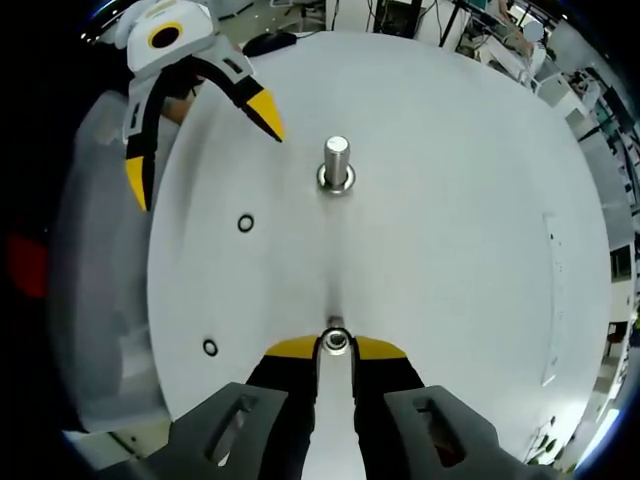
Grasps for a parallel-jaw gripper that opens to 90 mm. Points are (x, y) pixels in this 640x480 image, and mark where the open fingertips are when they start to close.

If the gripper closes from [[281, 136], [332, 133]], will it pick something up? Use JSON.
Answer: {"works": false, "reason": "misses"}

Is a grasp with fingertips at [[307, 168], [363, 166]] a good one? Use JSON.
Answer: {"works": true}

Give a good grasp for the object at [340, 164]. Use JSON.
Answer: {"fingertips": [[311, 165], [359, 168]]}

